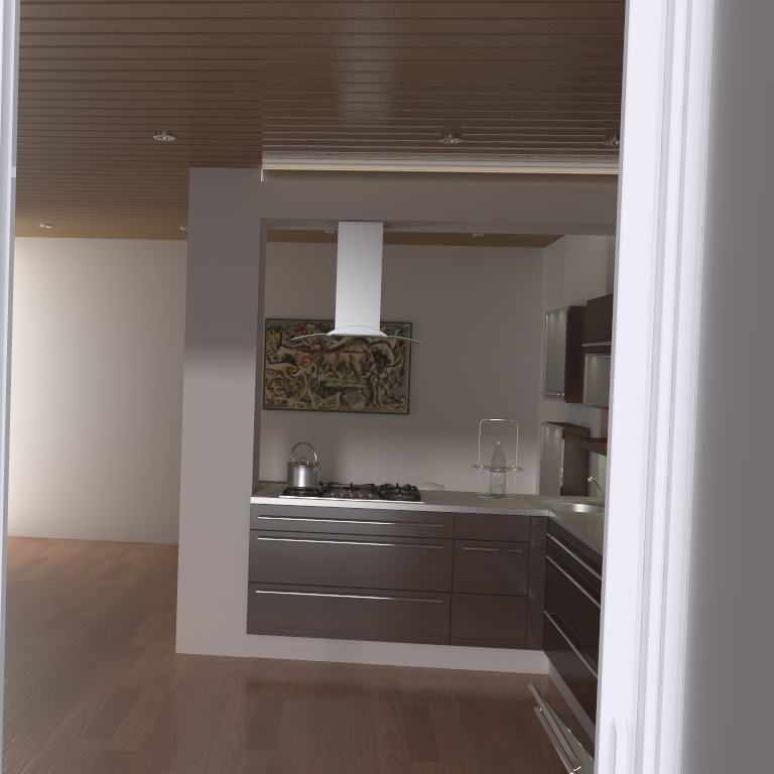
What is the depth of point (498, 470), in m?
5.089
